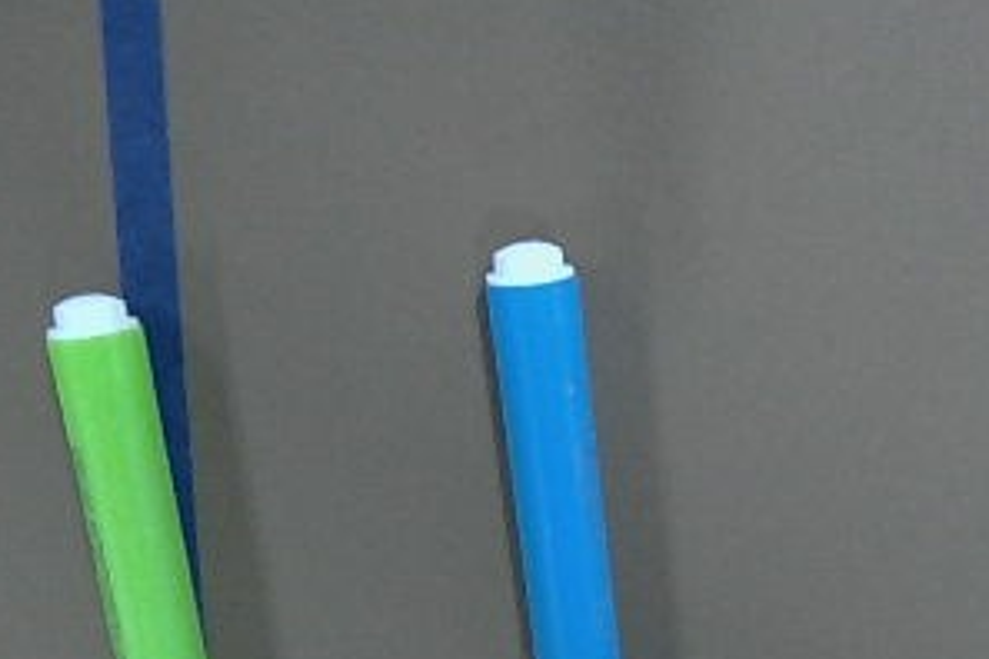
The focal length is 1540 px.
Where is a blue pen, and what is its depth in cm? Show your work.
Location: (537, 304)
Edge pixels: (527, 602), (610, 593)
Size in pixels = sqrt((610 - 527)**2 + (602 - 593)**2) = 83 px
Physical size ~ 1.5 cm
Distance from the camera = focal length * physical size / size in pixels = 1540 * 1.5 / 83 = 27.8 cm
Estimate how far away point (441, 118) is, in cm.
26.6
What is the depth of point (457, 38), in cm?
26.3
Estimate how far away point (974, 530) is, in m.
0.288
